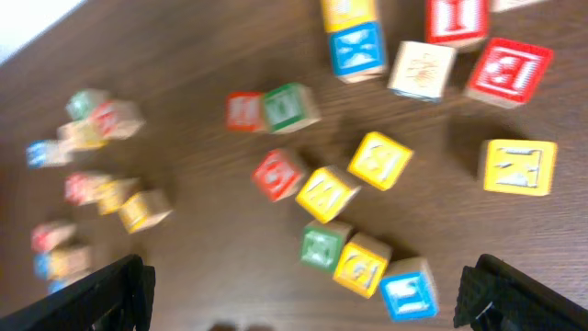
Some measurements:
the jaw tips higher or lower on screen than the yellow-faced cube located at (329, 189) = lower
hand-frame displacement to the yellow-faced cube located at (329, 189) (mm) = 27 right, 36 down, 119 forward
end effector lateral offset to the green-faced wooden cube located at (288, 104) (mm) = 3 left
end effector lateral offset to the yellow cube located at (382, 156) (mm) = 61 right
